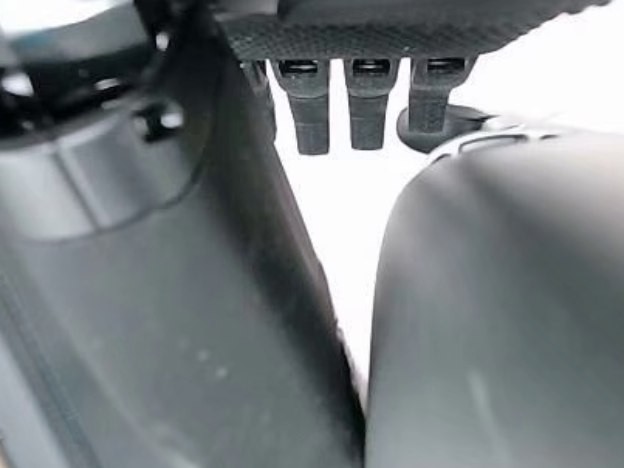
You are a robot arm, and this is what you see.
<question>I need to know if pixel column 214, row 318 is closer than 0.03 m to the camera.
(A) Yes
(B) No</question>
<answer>(B) No</answer>
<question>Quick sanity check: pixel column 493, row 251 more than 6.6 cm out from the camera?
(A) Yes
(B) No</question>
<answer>(A) Yes</answer>
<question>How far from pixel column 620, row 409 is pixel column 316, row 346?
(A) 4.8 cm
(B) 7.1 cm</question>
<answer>(A) 4.8 cm</answer>
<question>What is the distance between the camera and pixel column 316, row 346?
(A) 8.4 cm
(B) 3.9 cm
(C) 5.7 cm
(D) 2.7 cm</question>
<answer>(A) 8.4 cm</answer>
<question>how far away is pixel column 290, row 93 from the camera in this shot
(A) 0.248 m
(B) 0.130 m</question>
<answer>(B) 0.130 m</answer>
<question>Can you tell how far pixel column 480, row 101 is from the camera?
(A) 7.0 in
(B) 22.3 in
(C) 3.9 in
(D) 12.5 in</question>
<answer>(B) 22.3 in</answer>
